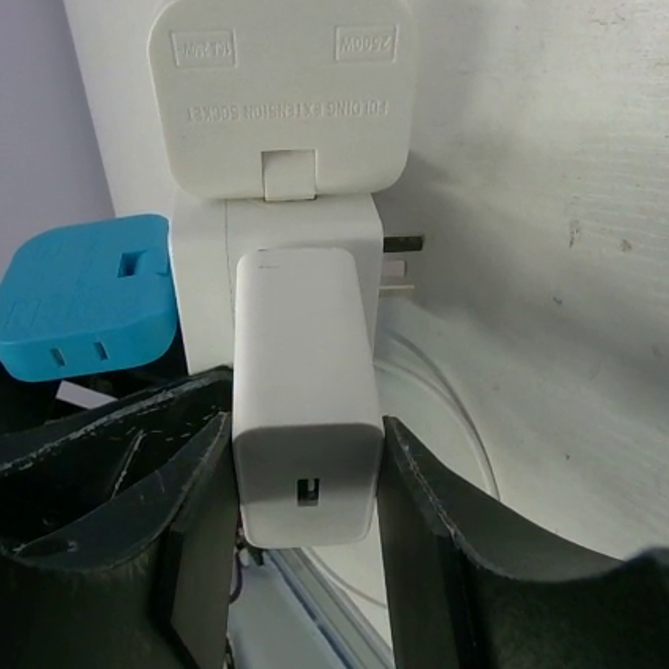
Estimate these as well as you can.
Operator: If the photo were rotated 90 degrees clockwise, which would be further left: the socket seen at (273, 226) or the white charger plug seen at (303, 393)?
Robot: the white charger plug
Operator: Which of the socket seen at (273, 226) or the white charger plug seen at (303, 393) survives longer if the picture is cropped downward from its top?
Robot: the white charger plug
